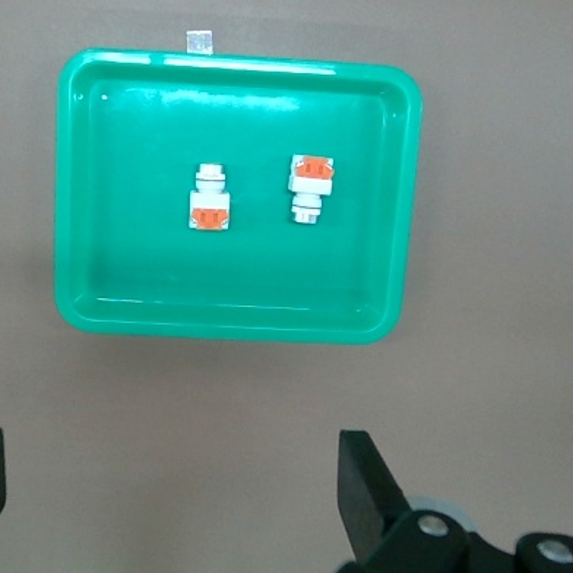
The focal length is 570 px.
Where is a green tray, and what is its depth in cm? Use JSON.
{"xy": [143, 116], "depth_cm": 53.9}
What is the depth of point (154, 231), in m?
0.557
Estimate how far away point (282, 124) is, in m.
0.545
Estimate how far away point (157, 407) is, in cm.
58.6
